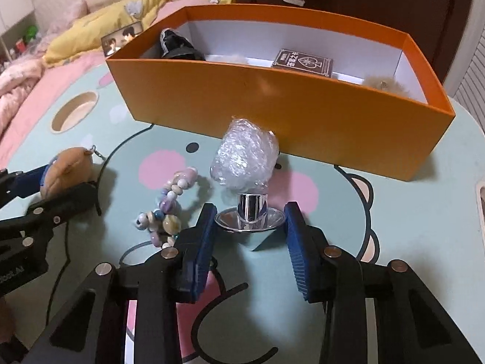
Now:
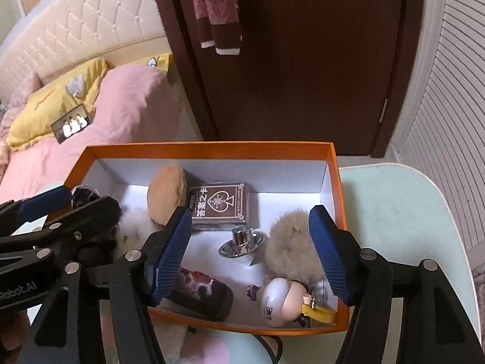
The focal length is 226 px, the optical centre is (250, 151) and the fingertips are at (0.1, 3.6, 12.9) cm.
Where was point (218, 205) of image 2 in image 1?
[307, 63]
